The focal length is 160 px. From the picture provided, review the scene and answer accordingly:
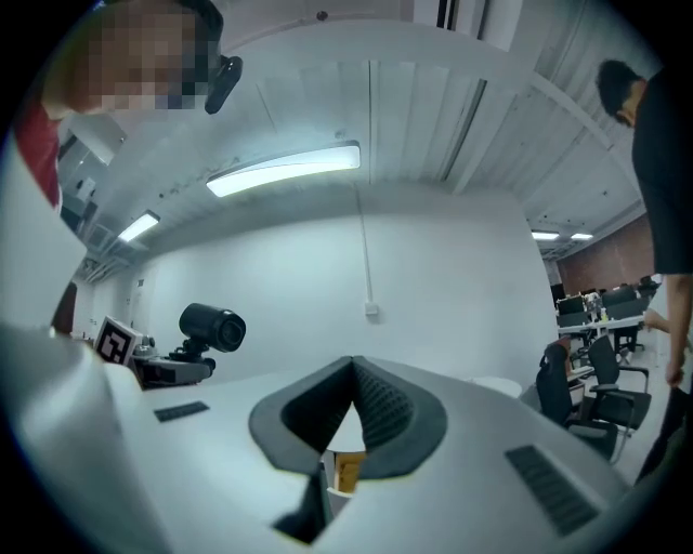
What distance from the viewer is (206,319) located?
0.202 metres

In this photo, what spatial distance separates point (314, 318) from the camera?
124.0cm

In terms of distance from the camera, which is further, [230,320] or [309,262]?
[309,262]

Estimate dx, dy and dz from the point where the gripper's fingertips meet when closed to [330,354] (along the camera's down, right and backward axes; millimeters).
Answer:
(542, -138, -1041)

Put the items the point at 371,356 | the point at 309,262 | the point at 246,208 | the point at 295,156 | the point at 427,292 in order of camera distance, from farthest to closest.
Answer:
the point at 246,208, the point at 309,262, the point at 427,292, the point at 371,356, the point at 295,156

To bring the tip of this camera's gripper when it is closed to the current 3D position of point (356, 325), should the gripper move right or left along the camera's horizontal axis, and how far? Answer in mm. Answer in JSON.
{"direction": "right", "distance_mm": 57}

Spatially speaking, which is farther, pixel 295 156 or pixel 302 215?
pixel 302 215

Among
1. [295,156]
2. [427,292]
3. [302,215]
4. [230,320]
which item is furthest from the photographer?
[302,215]

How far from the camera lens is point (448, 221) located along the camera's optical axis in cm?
140.2

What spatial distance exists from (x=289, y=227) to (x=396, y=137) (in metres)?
1.289

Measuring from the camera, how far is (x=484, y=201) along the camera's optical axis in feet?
4.771

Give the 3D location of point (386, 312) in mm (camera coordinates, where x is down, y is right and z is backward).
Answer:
(283, 272, -1208)

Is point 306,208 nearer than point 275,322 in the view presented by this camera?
No

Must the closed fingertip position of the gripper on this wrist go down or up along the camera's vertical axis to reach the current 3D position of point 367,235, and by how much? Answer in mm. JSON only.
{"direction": "up", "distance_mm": 407}

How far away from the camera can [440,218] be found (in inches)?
55.87

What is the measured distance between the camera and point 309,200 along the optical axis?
1614 mm

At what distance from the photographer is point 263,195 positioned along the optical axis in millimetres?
1655

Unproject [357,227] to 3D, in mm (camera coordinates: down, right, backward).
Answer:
(-432, 70, -1453)

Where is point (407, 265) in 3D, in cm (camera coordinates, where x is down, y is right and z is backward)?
(-7.8, 47.5, -130.4)

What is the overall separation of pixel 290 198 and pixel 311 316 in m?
1.294

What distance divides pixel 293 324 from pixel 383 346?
2.361 feet

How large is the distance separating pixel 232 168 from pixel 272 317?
1.232 m

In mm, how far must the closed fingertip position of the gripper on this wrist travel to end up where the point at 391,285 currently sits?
1208

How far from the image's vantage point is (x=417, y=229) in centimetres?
139.9

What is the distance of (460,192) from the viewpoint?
1456 mm

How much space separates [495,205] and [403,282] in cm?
154.1

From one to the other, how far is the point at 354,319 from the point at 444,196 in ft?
5.095
